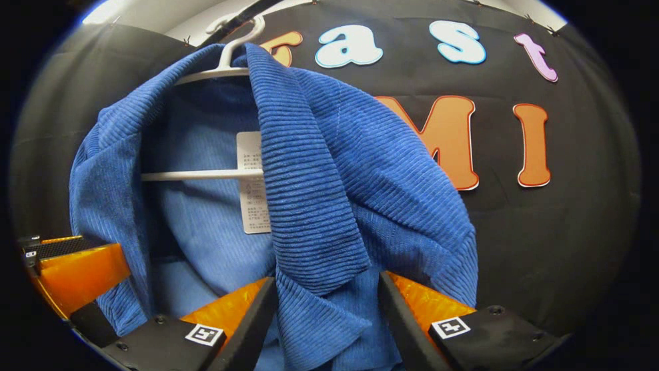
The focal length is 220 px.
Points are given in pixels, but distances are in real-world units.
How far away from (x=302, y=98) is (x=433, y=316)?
173mm

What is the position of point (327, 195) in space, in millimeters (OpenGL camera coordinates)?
(-1, -7, -131)

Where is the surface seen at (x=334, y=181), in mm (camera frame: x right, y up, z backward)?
(3, 3, -133)

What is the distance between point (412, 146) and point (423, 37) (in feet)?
2.564

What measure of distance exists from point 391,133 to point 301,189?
9.4 centimetres

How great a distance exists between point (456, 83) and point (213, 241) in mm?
780

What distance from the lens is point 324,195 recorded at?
130 millimetres

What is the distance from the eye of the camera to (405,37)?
57.6 cm

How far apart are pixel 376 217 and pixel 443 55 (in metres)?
0.767

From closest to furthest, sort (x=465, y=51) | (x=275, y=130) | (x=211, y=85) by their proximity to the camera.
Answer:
(x=275, y=130) → (x=211, y=85) → (x=465, y=51)

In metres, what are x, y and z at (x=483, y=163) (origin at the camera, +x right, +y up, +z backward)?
(0.481, 0.076, -0.532)

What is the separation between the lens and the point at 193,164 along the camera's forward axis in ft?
0.548

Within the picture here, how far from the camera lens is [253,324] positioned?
8.3 cm

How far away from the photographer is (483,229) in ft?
1.778

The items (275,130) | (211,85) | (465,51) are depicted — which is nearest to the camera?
(275,130)

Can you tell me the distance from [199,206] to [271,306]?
0.392 feet

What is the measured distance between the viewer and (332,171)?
13.4 centimetres

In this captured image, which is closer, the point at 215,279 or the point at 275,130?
the point at 275,130

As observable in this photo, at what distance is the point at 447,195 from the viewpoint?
0.141 metres

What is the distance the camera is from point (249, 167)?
17.4 centimetres

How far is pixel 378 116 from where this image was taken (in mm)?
171

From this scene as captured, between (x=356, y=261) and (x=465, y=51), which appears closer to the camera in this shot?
(x=356, y=261)
